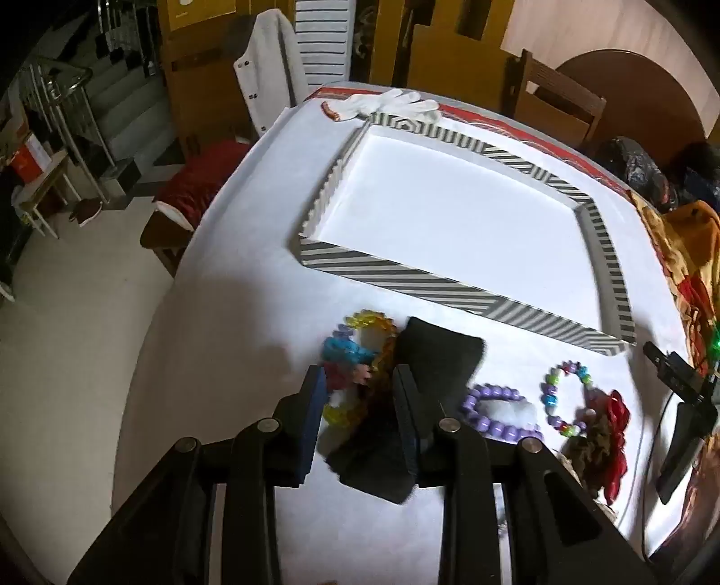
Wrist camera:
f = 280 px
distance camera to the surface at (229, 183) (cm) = 27.8
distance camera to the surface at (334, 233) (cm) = 23.1
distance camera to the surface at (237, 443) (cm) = 6.6
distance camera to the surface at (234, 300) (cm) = 19.7
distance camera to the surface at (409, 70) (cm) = 66.8
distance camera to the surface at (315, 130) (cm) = 31.5
